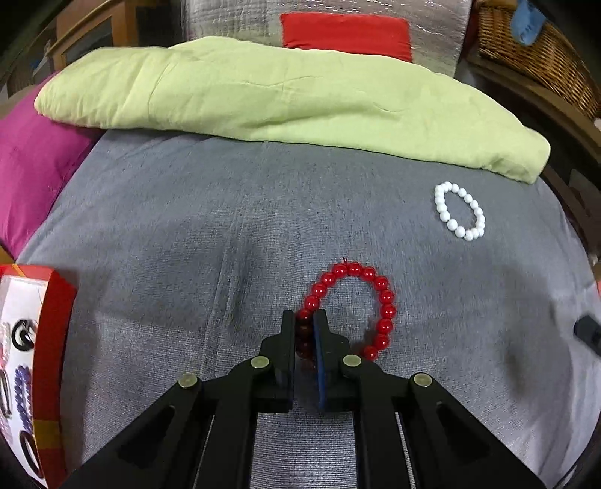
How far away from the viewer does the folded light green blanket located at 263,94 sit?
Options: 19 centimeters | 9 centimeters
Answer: 19 centimeters
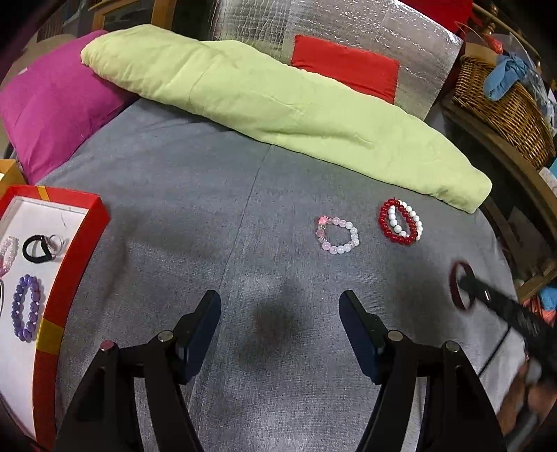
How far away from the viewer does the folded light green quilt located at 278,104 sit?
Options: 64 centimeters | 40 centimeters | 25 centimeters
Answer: 25 centimeters
